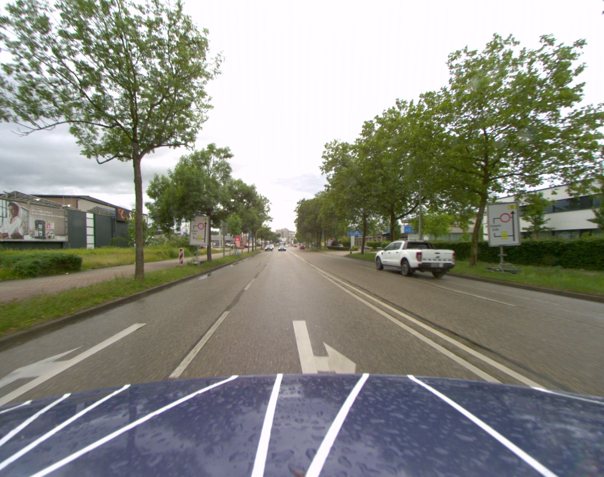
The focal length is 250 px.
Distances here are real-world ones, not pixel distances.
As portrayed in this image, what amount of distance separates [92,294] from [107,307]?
93 centimetres

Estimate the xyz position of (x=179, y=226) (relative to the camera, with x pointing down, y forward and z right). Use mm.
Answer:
(-966, 19174, -9710)

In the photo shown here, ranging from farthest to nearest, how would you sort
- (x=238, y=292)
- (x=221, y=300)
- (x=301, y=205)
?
(x=301, y=205), (x=238, y=292), (x=221, y=300)

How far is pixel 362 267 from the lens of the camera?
18.9m

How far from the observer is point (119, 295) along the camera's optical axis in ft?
24.0

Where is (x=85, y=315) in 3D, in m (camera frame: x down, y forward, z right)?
(1.86, 5.65, -5.27)

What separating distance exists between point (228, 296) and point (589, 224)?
36.5m

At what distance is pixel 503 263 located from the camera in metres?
18.7

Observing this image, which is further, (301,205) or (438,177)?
(301,205)

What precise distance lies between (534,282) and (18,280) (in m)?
21.2

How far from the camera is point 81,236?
26.0 metres

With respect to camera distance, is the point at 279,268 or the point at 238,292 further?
the point at 279,268

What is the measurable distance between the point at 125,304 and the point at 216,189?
11.6m

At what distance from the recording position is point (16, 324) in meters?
4.44

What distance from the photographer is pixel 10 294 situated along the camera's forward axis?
7.45 meters

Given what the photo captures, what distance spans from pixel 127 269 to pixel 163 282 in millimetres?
7258

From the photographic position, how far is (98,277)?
1169 cm

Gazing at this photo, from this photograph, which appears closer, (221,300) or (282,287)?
(221,300)

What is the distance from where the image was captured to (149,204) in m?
18.1

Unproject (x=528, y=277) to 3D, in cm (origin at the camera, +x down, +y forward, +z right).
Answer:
(170, 1183, 962)

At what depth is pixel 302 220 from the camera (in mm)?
63871

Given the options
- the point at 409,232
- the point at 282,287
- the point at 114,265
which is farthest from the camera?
the point at 409,232

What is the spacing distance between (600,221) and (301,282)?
3001 cm
